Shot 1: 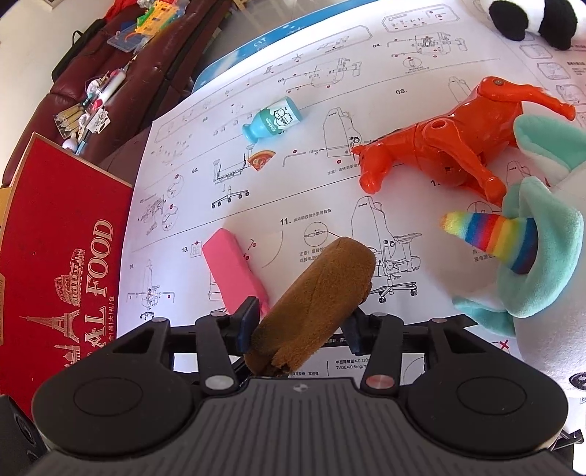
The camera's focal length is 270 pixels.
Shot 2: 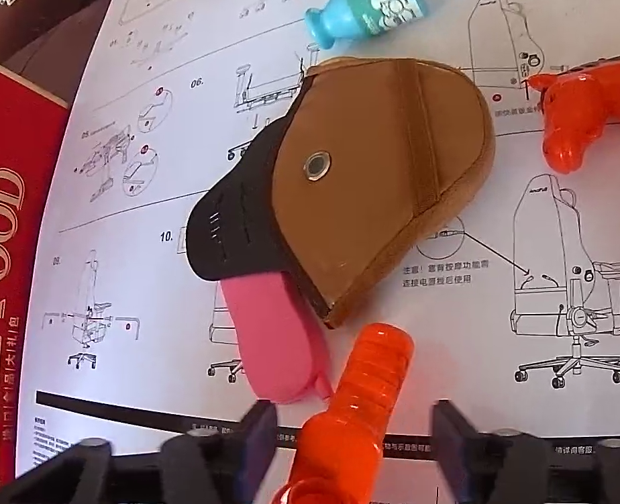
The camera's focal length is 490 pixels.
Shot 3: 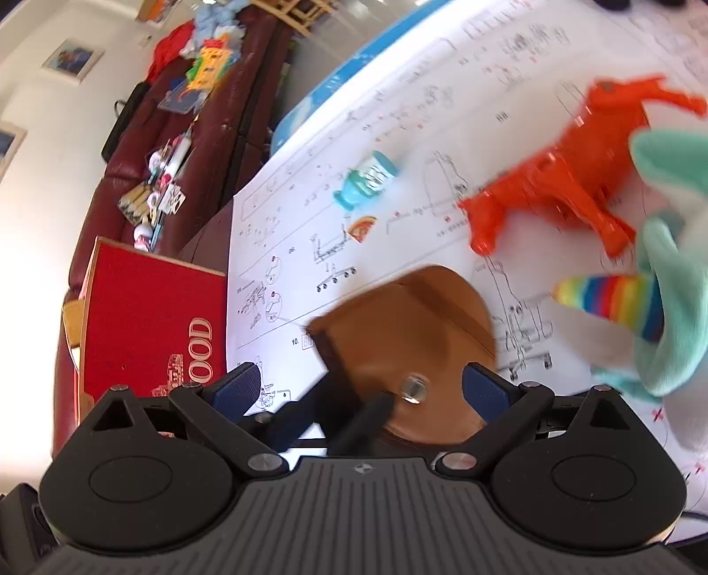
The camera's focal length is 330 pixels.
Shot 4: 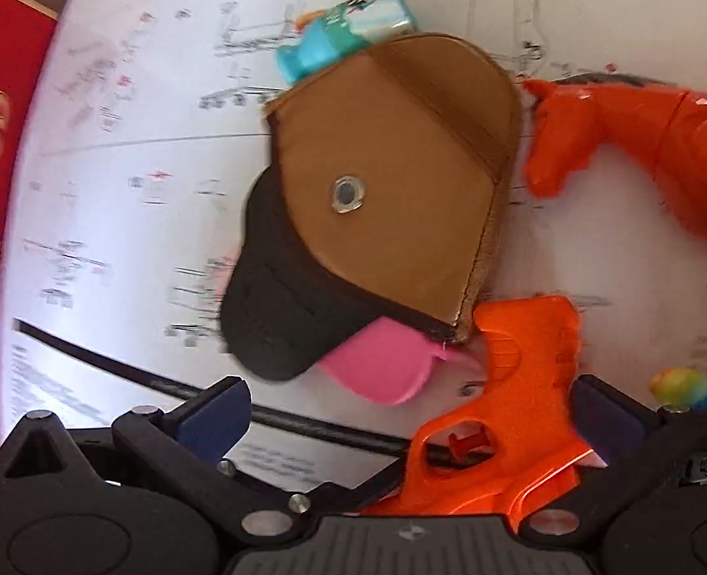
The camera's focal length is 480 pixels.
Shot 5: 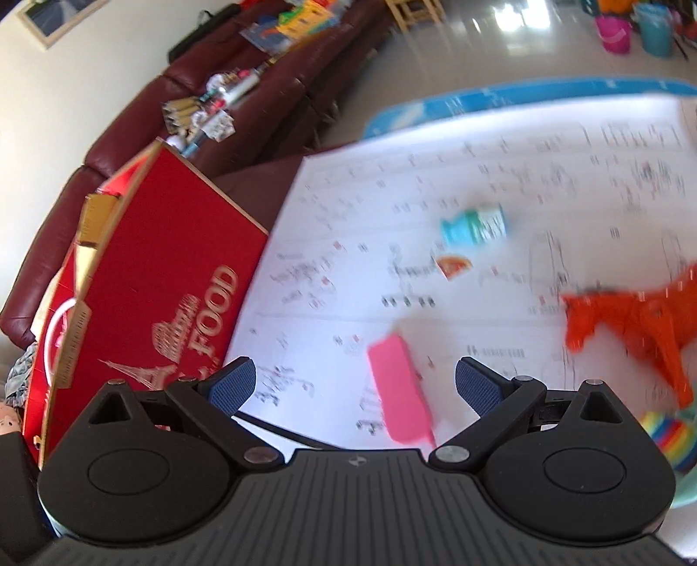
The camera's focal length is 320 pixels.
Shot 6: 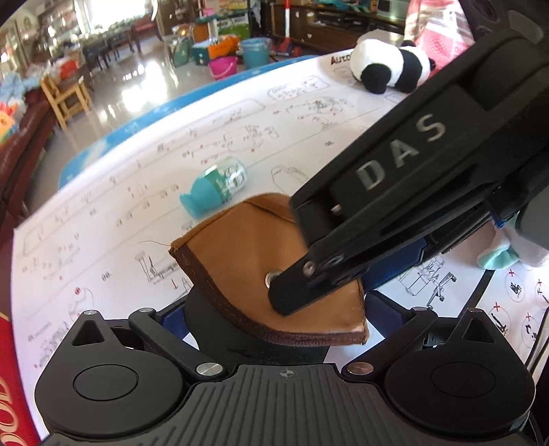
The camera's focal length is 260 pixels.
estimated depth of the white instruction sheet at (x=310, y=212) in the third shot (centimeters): 37.5
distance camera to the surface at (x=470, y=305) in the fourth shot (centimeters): 16.2
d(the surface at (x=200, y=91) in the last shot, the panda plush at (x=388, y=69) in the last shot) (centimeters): 29.8
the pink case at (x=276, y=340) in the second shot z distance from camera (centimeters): 21.0
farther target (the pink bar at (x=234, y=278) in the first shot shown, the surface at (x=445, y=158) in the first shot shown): pink bar at (x=234, y=278) in the first shot shown
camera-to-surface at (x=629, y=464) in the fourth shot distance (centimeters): 6.4
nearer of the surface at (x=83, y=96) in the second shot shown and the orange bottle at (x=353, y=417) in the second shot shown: orange bottle at (x=353, y=417) in the second shot shown
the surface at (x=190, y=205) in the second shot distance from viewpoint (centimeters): 28.7
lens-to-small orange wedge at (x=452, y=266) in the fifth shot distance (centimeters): 30.0
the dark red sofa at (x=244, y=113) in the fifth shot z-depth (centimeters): 116.9
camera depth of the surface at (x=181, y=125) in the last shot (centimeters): 28.7
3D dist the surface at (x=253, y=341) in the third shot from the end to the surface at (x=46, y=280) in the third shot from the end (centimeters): 20.0
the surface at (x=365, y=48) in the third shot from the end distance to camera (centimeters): 17.6
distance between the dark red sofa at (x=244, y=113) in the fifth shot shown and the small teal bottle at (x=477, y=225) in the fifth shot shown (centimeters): 124.8
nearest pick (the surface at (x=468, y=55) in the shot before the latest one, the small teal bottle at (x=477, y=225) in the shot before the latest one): small teal bottle at (x=477, y=225) in the shot before the latest one
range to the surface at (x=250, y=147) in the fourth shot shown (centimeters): 22.7
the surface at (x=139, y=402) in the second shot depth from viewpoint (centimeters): 26.5
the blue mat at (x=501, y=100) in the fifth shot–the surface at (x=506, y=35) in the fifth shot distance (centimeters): 173.4
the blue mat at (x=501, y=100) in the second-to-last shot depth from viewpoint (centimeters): 38.5
